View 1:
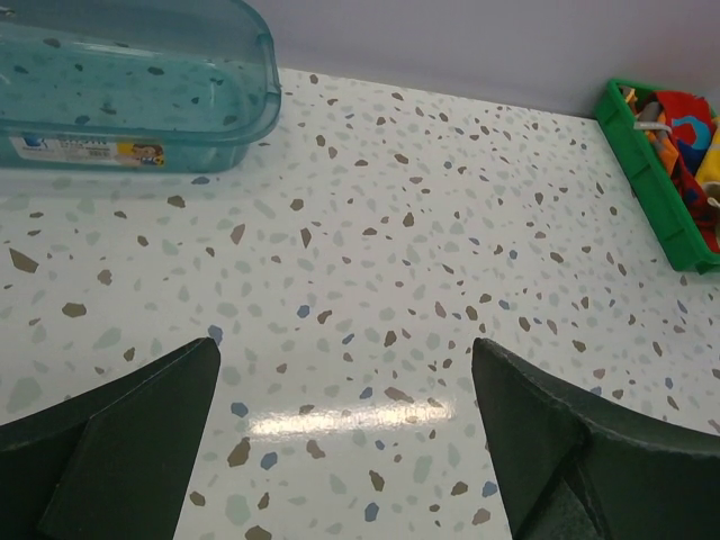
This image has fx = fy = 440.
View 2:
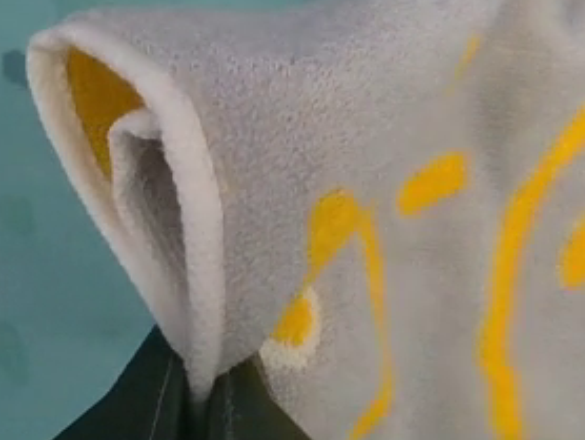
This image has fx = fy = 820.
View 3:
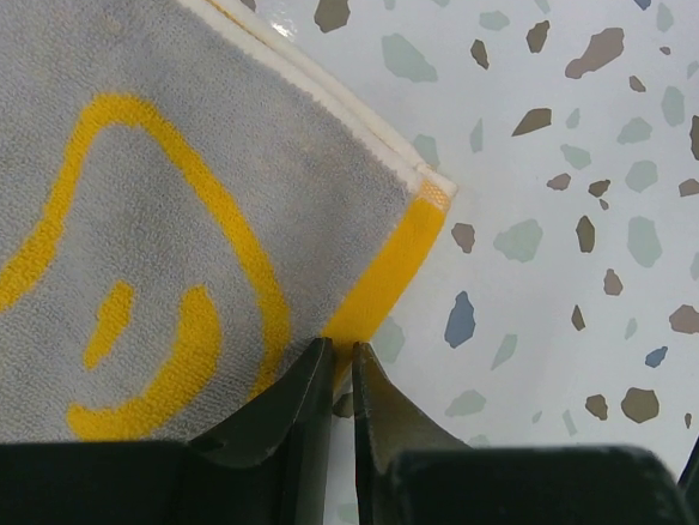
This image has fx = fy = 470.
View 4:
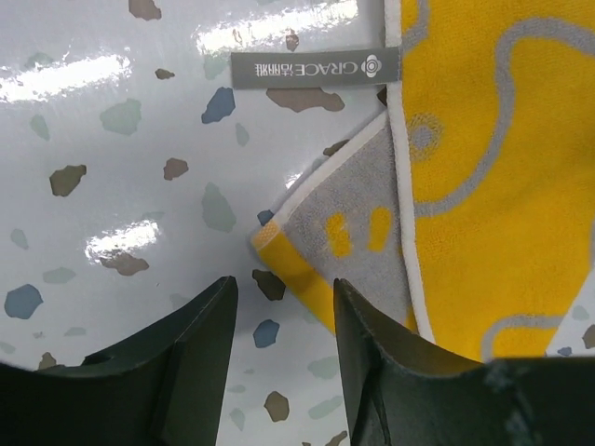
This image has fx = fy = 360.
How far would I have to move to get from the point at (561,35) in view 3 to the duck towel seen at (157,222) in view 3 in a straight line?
Somewhere around 158 mm.
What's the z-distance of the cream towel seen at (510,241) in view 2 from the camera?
218 mm or so.
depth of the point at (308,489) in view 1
The point at (308,489) in view 1 sits about 374 mm away.
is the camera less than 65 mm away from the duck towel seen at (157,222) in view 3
No.
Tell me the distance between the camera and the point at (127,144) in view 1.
Somewhere near 410 mm.
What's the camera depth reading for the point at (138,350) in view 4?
Roughly 78 mm.
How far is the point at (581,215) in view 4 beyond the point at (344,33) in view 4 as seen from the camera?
Something like 39 mm.
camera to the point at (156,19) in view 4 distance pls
About 125 mm from the camera.
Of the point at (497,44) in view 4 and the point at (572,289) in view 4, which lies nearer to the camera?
Should be the point at (497,44) in view 4.
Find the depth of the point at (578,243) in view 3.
175 mm.
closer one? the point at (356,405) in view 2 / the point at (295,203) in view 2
The point at (295,203) in view 2 is nearer.
